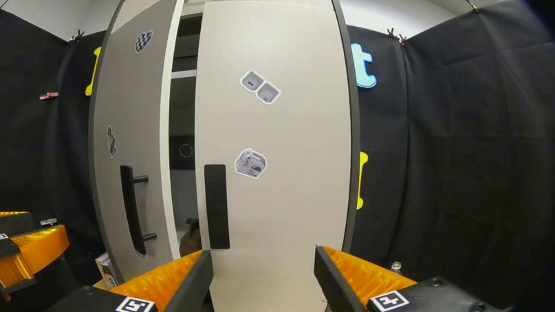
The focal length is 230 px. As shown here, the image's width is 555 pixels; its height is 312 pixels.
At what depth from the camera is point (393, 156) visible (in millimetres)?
1075

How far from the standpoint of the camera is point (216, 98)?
0.324m

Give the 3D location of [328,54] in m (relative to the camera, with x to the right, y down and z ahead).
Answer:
(0.096, -0.205, 0.351)

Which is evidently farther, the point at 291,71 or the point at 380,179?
the point at 380,179

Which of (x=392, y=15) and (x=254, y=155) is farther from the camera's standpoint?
(x=392, y=15)

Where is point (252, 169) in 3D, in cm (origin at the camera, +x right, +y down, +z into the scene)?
(-3.9, 2.4, 34.0)

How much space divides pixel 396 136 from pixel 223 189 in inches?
41.62

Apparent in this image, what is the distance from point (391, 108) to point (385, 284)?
3.886 feet

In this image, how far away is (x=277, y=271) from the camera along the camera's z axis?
35.7 centimetres

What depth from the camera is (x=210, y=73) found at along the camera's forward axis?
12.56 inches

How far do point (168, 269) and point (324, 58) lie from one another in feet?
1.307

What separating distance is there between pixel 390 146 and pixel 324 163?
0.888 metres

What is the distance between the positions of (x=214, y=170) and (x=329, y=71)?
0.272 metres

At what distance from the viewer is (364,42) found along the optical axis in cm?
102.5

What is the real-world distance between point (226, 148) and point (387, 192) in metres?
1.042

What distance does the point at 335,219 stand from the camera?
367 millimetres

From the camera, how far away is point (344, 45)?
35.4cm

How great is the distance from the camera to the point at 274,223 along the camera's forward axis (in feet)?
1.151

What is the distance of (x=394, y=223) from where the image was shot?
43.96 inches

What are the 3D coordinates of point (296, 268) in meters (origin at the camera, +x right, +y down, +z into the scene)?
(0.041, 0.238, 0.362)

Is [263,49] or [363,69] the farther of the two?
[363,69]
